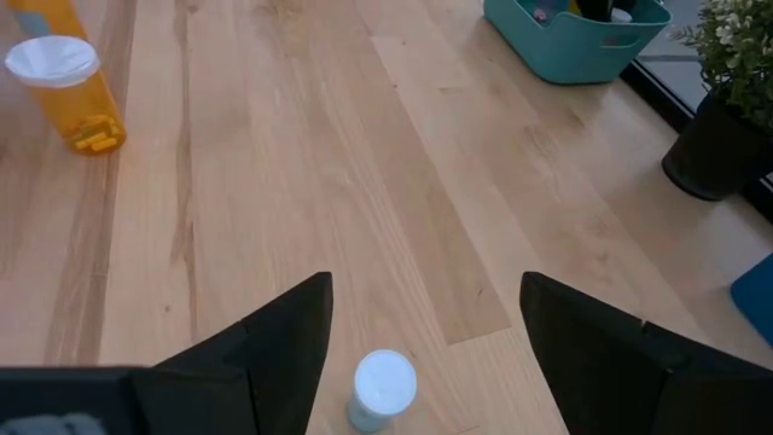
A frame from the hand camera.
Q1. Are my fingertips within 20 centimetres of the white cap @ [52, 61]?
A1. No

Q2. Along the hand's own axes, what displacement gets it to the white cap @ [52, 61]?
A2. Left 21.4 centimetres, then up 6.3 centimetres, then forward 15.7 centimetres

